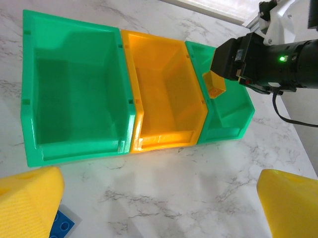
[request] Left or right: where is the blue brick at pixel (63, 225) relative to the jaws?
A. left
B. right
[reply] A
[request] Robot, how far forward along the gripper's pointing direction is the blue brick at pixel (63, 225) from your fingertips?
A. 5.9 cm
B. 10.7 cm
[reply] A
